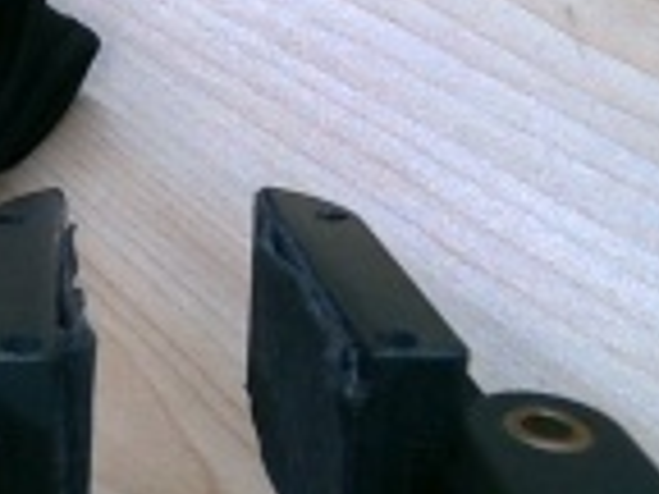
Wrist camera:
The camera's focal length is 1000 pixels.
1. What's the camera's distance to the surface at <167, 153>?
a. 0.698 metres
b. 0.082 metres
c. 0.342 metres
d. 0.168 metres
d. 0.168 metres
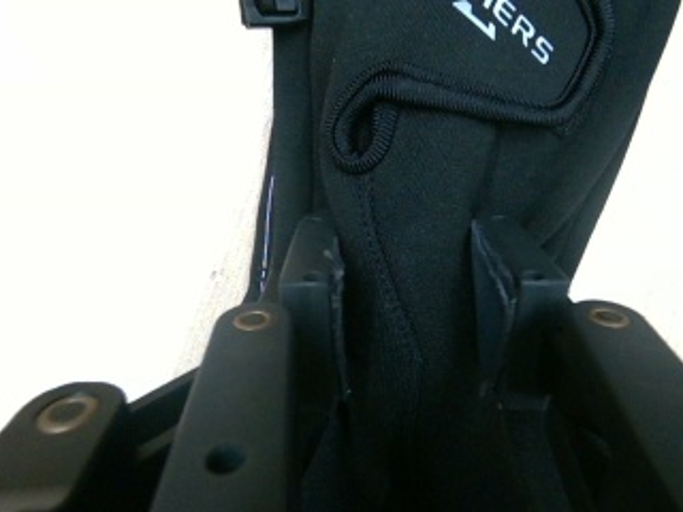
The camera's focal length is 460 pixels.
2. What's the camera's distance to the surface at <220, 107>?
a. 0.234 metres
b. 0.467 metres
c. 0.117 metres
c. 0.117 metres
